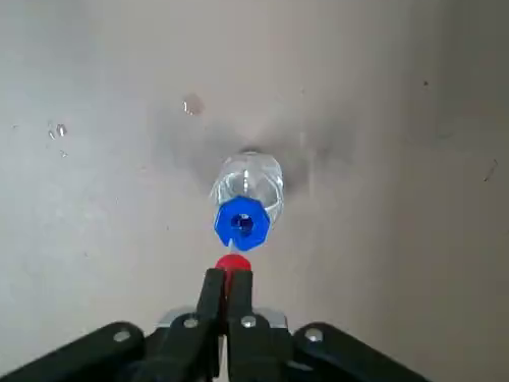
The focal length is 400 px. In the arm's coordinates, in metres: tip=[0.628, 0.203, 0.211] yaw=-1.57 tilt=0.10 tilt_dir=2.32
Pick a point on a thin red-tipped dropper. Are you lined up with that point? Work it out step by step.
Thin red-tipped dropper: at (232, 264)
Where the gripper would land: (251, 207)
Gap right in the image ≈ 0.000 m
Gap up in the image ≈ 0.008 m (measured parallel to the ground, though from here the point appears below the landing spot)
Image right, in the arm's axes = (cos(yaw), sin(yaw)) = (cos(-1.57), sin(-1.57)) = (0.001, -1.000)
Image up, in the arm's axes = (-sin(yaw), cos(yaw)) = (1.000, 0.001)
Move = gap right × image right + gap up × image up = 0.000 × (0.001, -1.000) + 0.008 × (1.000, 0.001) = (0.008, 0.000) m
Goal = tip + move = (0.628, 0.203) + (0.008, 0.000) = (0.636, 0.203) m
Distance to move = √(0.008² + 0.000²) = 0.008 m
Lined up (within 0.02 m)? 0.008 < 0.02, so yes
